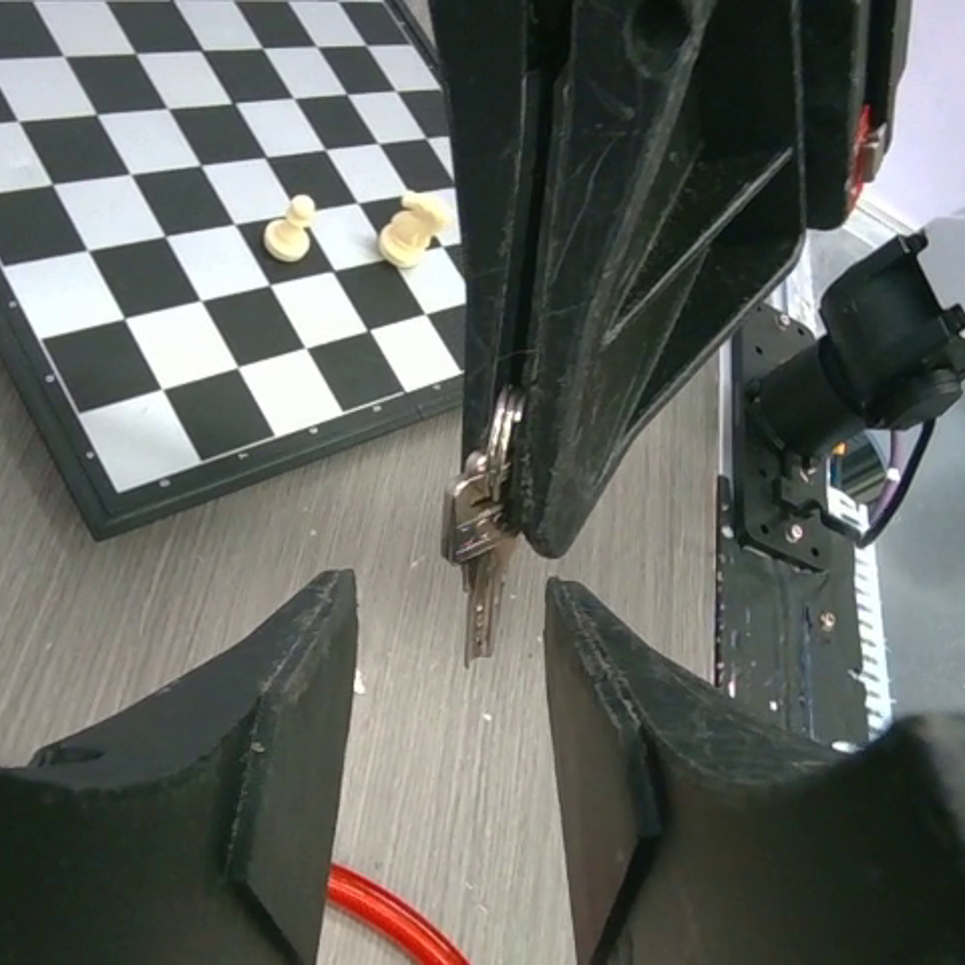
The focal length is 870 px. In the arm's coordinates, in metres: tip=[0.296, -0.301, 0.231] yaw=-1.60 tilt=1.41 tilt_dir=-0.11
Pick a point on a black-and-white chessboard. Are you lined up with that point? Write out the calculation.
Black-and-white chessboard: at (115, 131)
Spot straight below the gripper: (443, 591)
Offset right in the image ≈ -0.088 m
Offset up in the image ≈ 0.285 m
Image right, in the arm's axes = (cos(yaw), sin(yaw)) = (cos(-1.60), sin(-1.60)) = (-0.029, -1.000)
Image up, in the arm's axes = (-sin(yaw), cos(yaw)) = (1.000, -0.029)
Move = offset right × image right + offset up × image up = -0.088 × (-0.029, -1.000) + 0.285 × (1.000, -0.029) = (0.288, 0.080) m
New position = tip + move = (0.296, -0.301) + (0.288, 0.080) = (0.584, -0.221) m
Distance to move = √(0.288² + 0.080²) = 0.299 m
Lined up (within 0.02 m)? 0.299 ≥ 0.02, so no
